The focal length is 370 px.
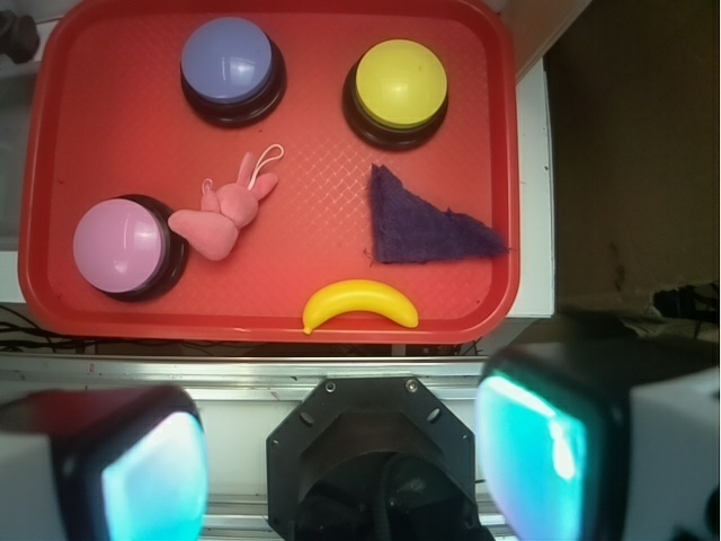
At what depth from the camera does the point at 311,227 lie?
0.308 meters

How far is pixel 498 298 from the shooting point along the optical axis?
30.7cm

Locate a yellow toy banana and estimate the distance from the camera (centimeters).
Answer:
(359, 306), 28.8 centimeters

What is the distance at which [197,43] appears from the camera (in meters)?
0.280

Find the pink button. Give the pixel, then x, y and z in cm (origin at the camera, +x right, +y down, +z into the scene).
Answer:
[121,245], at (-16.4, -2.3, 26.8)

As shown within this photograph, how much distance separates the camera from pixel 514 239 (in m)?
0.309

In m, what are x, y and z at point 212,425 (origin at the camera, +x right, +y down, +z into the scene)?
(-0.103, 0.118, 0.289)

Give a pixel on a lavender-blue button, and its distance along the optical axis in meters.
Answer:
(230,64), 0.280 meters

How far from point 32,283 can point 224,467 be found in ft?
0.707

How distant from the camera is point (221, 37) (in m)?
0.280

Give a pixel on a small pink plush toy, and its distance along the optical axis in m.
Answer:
[225,206], 0.279 m

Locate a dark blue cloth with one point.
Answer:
(426, 223)

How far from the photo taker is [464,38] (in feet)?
1.070

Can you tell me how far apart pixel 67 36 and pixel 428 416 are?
0.445m

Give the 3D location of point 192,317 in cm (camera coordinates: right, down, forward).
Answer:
(-12.1, 3.3, 29.8)

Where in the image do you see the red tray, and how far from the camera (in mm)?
[90, 147], 303 mm

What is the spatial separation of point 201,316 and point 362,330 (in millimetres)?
131

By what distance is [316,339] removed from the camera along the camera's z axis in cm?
29.2

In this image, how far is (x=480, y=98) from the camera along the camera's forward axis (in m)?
0.325

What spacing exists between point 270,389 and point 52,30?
374 millimetres
